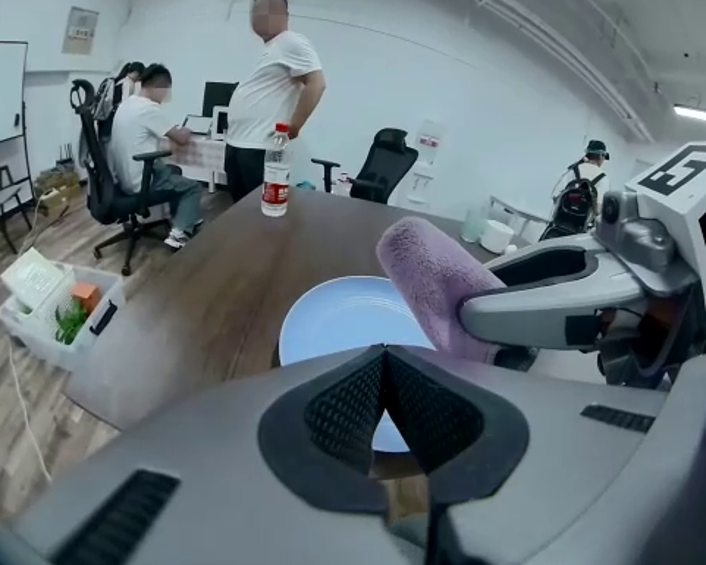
How much distance separates the camera from point (383, 107)? Measure in centimeters. Answer in JSON.
=> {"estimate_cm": 210.0}
From the camera's point of view, which is nearer: point (264, 213) or point (185, 237)? Answer in JSON.
=> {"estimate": "point (264, 213)"}
Give the depth of point (395, 342) relative to the camera. Measure in centimeters. Answer in JSON.
=> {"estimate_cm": 31.4}
